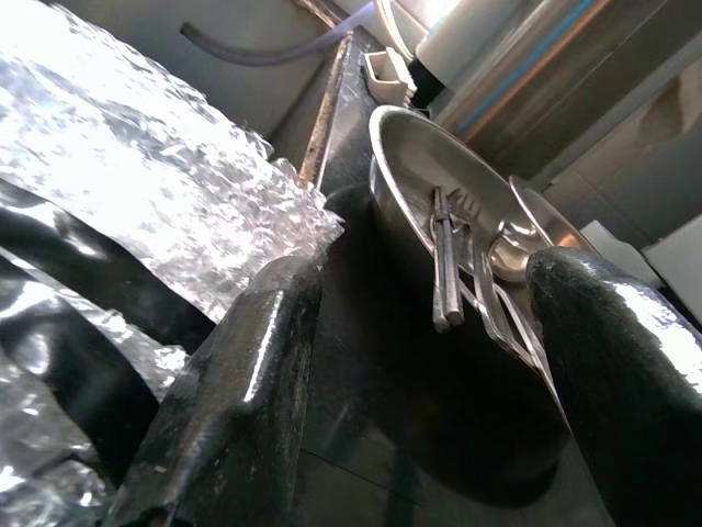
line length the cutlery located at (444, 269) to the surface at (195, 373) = 85 mm
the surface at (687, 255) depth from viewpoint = 434 mm
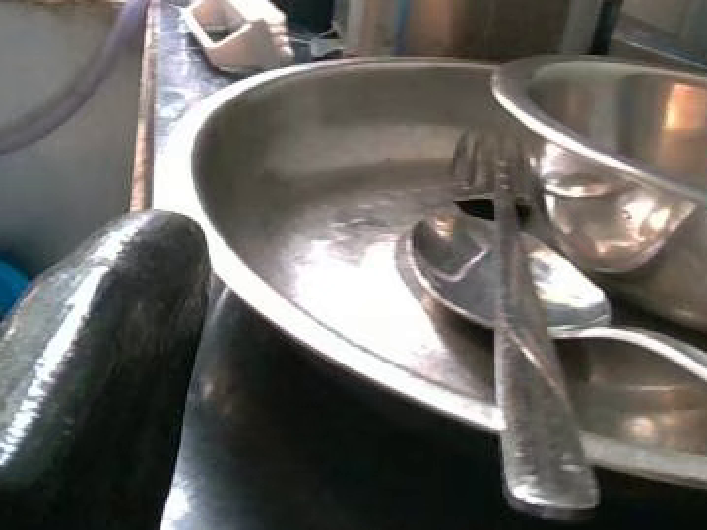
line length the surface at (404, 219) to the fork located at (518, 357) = 98 mm
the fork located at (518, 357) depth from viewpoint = 117 mm
